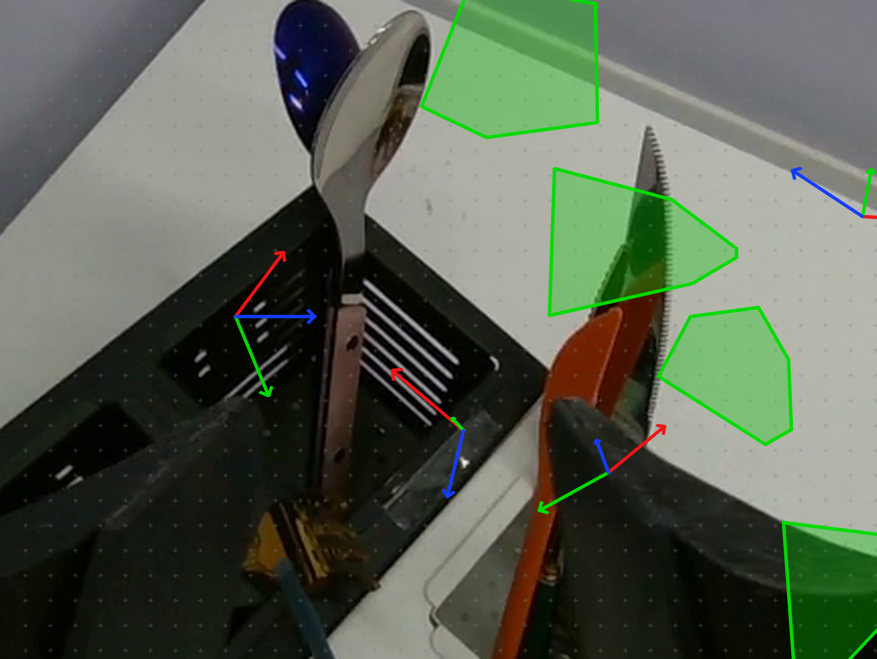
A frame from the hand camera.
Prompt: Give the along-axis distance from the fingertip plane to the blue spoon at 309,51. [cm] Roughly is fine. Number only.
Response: 13

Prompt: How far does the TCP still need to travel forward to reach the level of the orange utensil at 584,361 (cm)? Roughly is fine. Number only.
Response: 4

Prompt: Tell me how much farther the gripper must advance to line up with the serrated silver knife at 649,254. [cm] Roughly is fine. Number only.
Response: 7

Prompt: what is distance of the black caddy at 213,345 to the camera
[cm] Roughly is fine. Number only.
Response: 26

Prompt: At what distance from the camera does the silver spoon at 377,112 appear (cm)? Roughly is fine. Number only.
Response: 24

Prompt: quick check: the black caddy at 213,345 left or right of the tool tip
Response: left

